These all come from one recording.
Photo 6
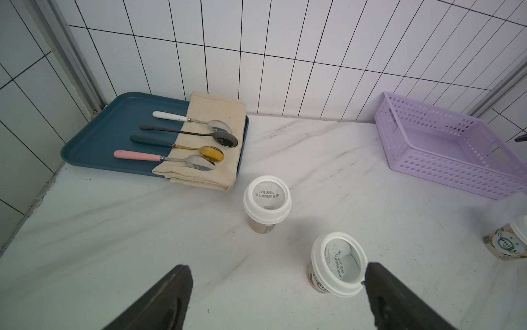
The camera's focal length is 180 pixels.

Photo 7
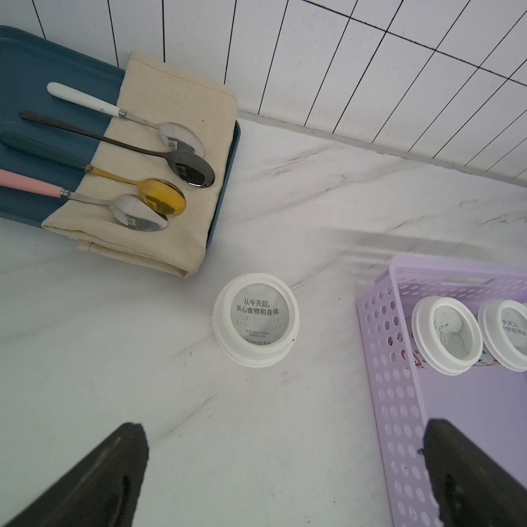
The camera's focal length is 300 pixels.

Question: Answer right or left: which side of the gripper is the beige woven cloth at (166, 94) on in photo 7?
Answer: left

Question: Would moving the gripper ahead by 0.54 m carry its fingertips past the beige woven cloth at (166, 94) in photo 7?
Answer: yes

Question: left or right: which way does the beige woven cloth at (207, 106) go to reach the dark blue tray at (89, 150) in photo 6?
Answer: left

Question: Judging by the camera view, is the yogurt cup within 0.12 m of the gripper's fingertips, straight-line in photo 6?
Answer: no

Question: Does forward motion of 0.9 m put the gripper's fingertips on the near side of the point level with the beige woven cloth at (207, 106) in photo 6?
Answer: no

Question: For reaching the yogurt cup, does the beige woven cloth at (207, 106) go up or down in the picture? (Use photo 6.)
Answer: down

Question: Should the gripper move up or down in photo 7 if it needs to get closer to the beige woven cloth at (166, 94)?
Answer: up

